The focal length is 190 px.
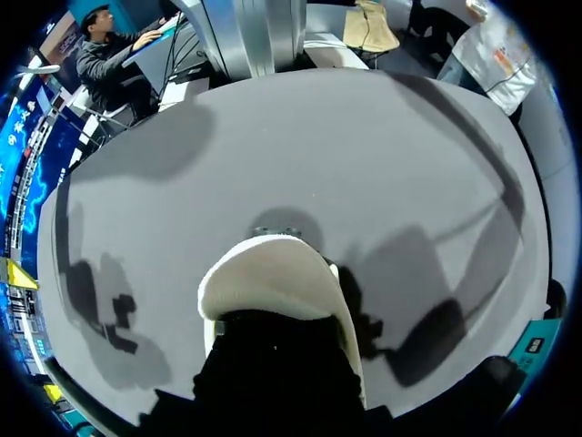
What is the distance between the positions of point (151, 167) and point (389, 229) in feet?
0.956

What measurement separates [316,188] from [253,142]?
0.285ft

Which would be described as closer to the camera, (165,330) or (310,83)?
(165,330)

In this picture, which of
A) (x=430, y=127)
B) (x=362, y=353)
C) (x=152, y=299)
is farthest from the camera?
(x=430, y=127)

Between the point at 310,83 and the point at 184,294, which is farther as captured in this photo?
the point at 310,83

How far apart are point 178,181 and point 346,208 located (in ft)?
0.605

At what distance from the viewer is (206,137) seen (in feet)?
0.683

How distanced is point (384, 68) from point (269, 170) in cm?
185.6

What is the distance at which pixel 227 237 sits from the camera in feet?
0.575

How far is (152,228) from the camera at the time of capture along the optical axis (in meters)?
0.182

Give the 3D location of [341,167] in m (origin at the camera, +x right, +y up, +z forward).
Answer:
(0.058, 0.052, 0.186)

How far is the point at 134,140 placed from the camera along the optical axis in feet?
0.731

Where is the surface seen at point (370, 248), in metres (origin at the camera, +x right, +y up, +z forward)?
(0.079, -0.029, 0.164)

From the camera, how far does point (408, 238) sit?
16.4 centimetres

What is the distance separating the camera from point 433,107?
20.6 cm

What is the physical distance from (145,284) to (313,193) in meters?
0.209

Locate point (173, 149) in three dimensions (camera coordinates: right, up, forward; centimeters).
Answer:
(-14.5, 8.8, 20.8)

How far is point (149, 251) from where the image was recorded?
6.92 inches

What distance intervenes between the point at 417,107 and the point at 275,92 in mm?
216

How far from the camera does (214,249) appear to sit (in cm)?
17.3

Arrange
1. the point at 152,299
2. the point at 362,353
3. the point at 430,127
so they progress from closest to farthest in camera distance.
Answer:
1. the point at 362,353
2. the point at 152,299
3. the point at 430,127

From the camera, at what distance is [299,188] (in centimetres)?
18.3
